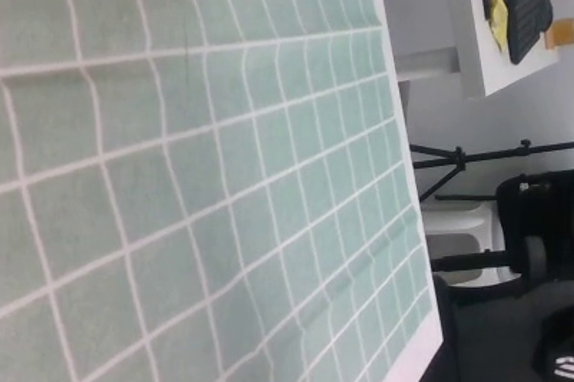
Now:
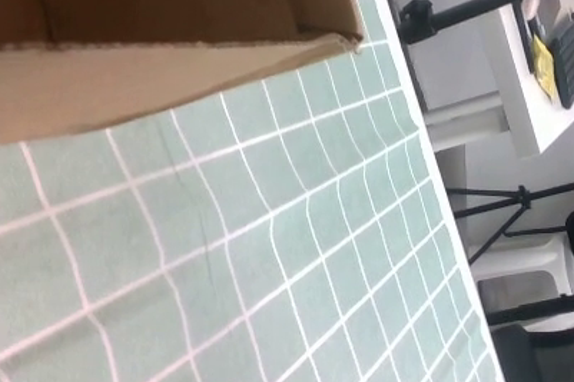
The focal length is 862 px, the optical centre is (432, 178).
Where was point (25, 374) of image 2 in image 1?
[23, 94]
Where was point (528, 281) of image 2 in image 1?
[454, 241]
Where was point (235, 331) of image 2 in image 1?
[204, 135]
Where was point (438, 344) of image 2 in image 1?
[378, 222]
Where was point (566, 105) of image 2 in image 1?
[514, 60]
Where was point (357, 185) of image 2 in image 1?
[322, 53]
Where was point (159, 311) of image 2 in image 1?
[141, 90]
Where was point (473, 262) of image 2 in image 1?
hidden
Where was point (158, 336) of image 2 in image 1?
[138, 111]
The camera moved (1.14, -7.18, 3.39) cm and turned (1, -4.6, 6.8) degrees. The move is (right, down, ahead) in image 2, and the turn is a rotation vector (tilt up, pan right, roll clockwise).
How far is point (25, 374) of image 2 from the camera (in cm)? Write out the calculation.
Same point in image 1: (23, 94)
Lens distortion: small
With the camera's turn undone = (23, 94) rotated by (-1, 4.6, -6.8) degrees = (99, 155)
Shift in y = 155 - 374 = -219 px
Pixels from centre = 155 - 178 = -23 px
Depth = (focal length · move down - pixels from centre · move ahead) / shift = (862 · (-7.18) - (-23) · 3.39) / (-219) = (-6189.16 - (-77.97)) / (-219) = -6111.19 / (-219) = 27.9 cm
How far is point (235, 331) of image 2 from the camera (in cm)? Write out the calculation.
Same point in image 1: (204, 135)
Lens distortion: small
With the camera's turn undone = (204, 135) rotated by (-1, 4.6, -6.8) degrees = (274, 173)
Shift in y = 173 - 331 = -158 px
Pixels from centre = 173 - 178 = -5 px
Depth = (focal length · move down - pixels from centre · move ahead) / shift = (862 · (-7.18) - (-5) · 3.39) / (-158) = (-6189.16 - (-16.95)) / (-158) = -6172.21 / (-158) = 39.1 cm
